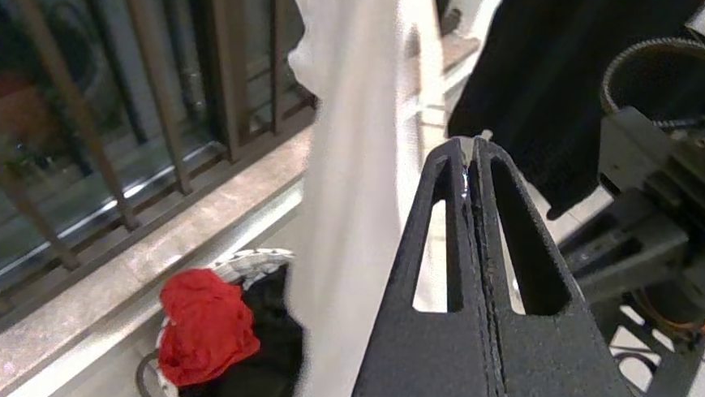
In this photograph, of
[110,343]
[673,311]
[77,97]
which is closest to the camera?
[673,311]

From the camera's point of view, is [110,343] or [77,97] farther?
[110,343]

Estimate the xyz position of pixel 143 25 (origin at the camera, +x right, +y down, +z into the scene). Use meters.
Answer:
(-0.308, -0.259, 0.822)

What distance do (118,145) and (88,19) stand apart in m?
0.278

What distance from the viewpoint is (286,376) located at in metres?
1.035

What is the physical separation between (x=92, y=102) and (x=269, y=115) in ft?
1.505

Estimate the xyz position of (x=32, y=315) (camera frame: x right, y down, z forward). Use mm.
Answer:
(-588, 216, 1071)

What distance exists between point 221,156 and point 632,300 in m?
0.928

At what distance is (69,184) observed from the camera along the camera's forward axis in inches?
38.54

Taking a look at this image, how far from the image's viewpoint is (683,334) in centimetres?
61.4

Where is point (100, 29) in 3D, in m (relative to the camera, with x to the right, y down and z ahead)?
(-0.362, -0.247, 0.808)

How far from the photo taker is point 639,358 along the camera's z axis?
0.614 meters

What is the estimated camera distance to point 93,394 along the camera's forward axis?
1239 mm

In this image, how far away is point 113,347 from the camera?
1226 millimetres

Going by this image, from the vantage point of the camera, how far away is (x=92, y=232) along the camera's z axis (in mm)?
1102

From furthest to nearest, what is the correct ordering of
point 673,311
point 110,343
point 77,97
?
point 110,343
point 77,97
point 673,311

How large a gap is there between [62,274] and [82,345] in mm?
155

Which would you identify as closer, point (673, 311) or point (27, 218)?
point (673, 311)

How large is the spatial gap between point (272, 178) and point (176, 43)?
1.442 ft

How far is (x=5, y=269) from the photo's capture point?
1.019 metres

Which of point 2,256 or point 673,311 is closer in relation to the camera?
point 673,311

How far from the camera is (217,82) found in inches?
41.06
